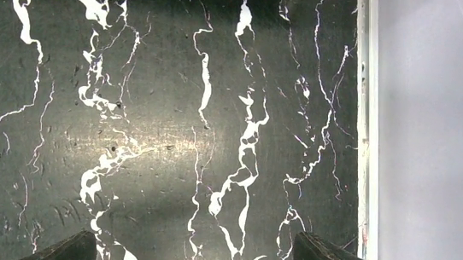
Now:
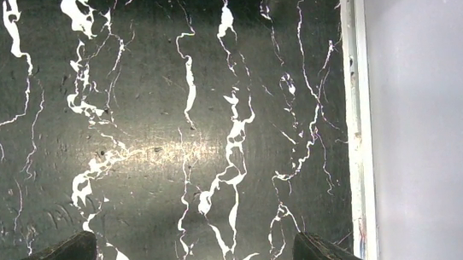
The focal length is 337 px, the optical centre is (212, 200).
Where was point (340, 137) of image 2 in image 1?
[350, 143]
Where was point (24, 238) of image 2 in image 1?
[28, 234]
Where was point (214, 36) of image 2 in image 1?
[232, 34]
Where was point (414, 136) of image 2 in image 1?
[422, 146]
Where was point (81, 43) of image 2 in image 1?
[95, 32]
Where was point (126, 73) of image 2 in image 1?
[141, 67]
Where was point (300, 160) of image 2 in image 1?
[311, 164]
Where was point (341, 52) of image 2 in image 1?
[355, 58]
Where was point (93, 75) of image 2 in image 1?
[106, 67]
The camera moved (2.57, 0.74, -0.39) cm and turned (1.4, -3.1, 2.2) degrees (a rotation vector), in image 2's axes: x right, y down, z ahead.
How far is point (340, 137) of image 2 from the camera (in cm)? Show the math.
In image 1: (350, 143)
Lens distortion: small
With the camera's turn undone = (350, 143) rotated by (-1.4, 3.1, -2.2) degrees = (369, 144)
Shift in x = 369 - 340 = 29 px
Pixels from centre = 369 - 212 = 157 px
Depth = (focal length * move right - pixels from centre * move ahead) / shift = (337 * 2.57 - 157 * (-0.39)) / 29 = (866.09 - (-61.23)) / 29 = 927.32 / 29 = 32.0 cm
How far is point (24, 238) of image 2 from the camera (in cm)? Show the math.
In image 1: (28, 234)
Lens distortion: small
With the camera's turn undone = (28, 234) rotated by (-1.4, 3.1, -2.2) degrees = (52, 248)
Shift in x = 52 - 24 = 28 px
Pixels from centre = 52 - 212 = -160 px
Depth = (focal length * move right - pixels from centre * move ahead) / shift = (337 * 2.57 - (-160) * (-0.39)) / 28 = (866.09 - 62.4) / 28 = 803.69 / 28 = 28.7 cm
